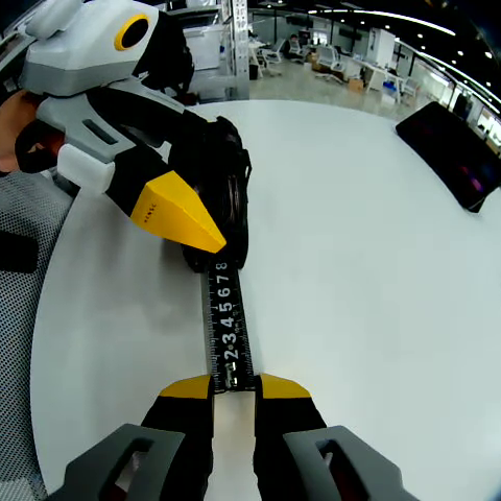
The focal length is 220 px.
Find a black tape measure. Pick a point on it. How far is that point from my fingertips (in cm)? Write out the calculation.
Where the fingertips would meet: pixel (242, 366), depth ≈ 12.5 cm
Black tape measure: pixel (229, 350), depth ≈ 11.3 cm
Forward = object depth - fingertip depth = 11.3 - 12.5 = -1.2 cm
Right of the fingertips ≈ -0.8 cm
Down from the fingertips ≈ -1.6 cm
Distance = sqrt(forward^2 + right^2 + down^2) = sqrt((-1.2)^2 + (-0.8)^2 + (-1.6)^2) = 2.2 cm
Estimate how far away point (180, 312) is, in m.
0.153
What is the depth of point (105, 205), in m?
0.219
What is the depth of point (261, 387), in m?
0.090
